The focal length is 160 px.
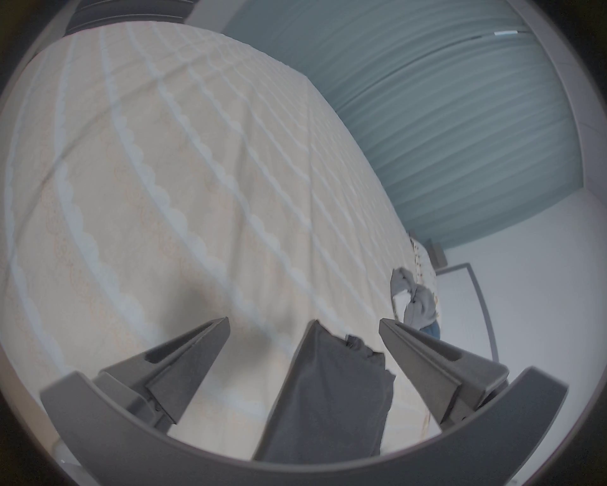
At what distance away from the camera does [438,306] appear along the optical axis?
803 mm

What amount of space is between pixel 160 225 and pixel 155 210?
0.015 meters

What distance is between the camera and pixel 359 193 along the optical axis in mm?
536

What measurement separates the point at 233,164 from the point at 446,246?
201.6 cm

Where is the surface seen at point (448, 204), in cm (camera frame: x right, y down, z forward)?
(132.0, -35.1, 115.7)

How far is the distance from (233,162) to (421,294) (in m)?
0.610

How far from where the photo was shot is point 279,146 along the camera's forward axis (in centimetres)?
27.7

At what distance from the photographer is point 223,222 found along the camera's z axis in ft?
0.523

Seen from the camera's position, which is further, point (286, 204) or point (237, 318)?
point (286, 204)

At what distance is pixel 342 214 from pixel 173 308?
352 mm

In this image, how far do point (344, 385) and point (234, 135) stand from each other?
0.381 m

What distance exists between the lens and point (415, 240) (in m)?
1.236

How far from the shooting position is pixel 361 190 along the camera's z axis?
0.563 metres

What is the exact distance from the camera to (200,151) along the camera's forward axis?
0.161 m

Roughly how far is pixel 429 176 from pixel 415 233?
60.4cm

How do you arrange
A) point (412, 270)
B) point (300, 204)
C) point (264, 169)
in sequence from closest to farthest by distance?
point (264, 169) → point (300, 204) → point (412, 270)

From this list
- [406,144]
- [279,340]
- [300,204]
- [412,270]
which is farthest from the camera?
[406,144]

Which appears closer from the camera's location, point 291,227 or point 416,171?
point 291,227

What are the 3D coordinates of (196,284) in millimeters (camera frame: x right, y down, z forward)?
(-90, 36, 123)

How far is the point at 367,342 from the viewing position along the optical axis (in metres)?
0.282

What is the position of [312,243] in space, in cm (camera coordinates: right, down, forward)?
(1.5, 0.1, 25.3)

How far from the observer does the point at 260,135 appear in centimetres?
24.9

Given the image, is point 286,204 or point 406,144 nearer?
point 286,204
